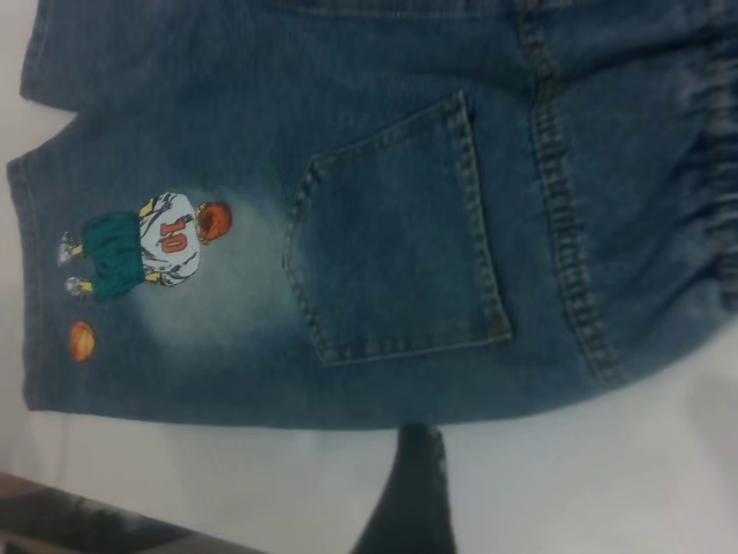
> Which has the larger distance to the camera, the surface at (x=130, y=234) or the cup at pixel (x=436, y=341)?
no cup visible
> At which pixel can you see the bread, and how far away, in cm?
no bread in this image
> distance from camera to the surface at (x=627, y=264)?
27.7 centimeters
